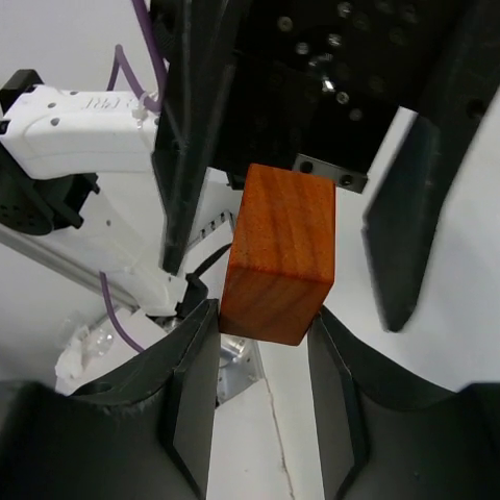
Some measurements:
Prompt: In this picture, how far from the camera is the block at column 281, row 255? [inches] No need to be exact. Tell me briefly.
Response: From the lens, the block at column 281, row 255 is about 4 inches away.

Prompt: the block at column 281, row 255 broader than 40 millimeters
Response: Nope.

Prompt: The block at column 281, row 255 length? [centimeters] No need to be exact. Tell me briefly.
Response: At full length, the block at column 281, row 255 measures close to 6 centimeters.

